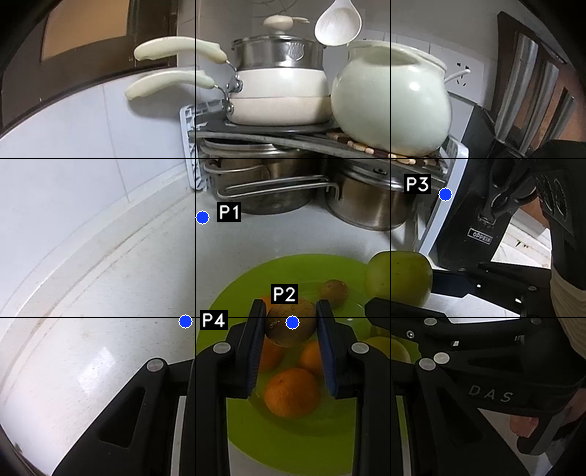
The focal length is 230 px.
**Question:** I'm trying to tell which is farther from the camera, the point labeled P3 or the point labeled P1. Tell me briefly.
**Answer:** The point labeled P1.

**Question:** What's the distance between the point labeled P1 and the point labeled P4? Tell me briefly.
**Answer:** Straight line: 187 millimetres.

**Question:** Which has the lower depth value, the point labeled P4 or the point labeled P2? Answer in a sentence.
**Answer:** Pretty sure it's the point labeled P2.

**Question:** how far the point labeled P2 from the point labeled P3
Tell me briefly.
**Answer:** About 212 millimetres, straight-line.

